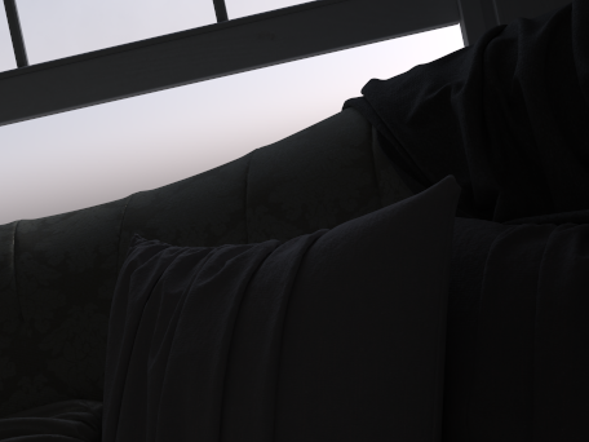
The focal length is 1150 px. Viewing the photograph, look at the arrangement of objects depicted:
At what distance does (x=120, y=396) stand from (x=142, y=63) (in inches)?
40.3

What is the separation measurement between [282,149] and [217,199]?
13cm

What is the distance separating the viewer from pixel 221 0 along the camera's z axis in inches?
91.6

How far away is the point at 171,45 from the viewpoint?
232 cm

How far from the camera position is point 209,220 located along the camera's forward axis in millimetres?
1731

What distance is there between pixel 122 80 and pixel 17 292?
0.71 metres

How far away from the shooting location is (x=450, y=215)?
1344mm

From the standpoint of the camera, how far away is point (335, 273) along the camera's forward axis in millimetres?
1320

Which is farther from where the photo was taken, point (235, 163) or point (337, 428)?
point (235, 163)

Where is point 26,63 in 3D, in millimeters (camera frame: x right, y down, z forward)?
(-555, -325, 2363)

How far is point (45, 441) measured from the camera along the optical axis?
155 cm

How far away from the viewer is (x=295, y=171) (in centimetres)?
173

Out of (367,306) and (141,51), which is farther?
(141,51)

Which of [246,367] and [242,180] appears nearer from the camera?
[246,367]

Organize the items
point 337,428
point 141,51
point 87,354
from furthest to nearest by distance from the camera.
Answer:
point 141,51 > point 87,354 > point 337,428

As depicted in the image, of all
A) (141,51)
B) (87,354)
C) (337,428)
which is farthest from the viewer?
(141,51)

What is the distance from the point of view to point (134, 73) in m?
2.33

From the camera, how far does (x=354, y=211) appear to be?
1653 millimetres

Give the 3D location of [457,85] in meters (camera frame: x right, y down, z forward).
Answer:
(0.23, -0.19, 1.64)

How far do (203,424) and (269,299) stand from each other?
0.54ft

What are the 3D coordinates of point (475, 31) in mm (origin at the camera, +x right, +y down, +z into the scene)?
(350, -365, 2218)

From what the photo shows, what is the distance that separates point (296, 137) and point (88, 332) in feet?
1.46

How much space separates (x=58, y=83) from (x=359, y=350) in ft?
4.17
